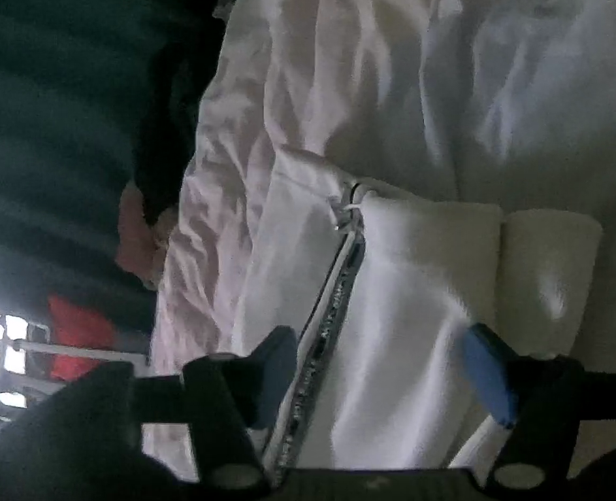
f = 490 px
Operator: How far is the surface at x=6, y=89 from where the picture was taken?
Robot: Roughly 1307 millimetres
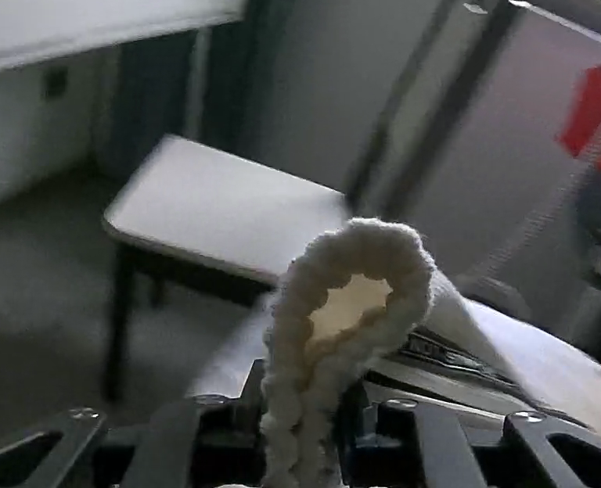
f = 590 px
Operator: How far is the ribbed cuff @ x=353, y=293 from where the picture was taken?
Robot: Roughly 97 millimetres
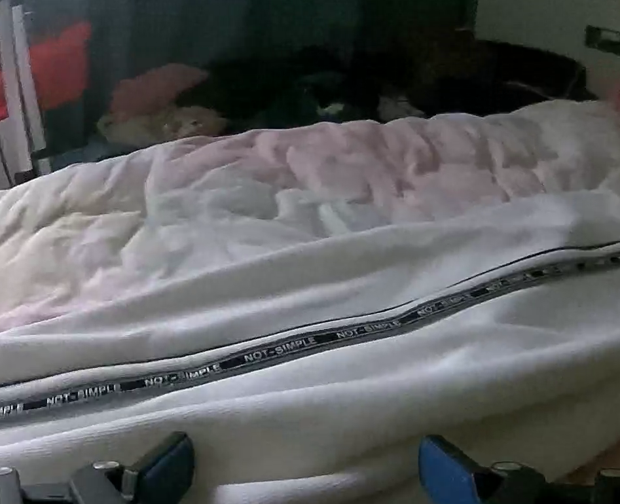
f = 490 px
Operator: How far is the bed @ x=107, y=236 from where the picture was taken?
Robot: Roughly 431 millimetres
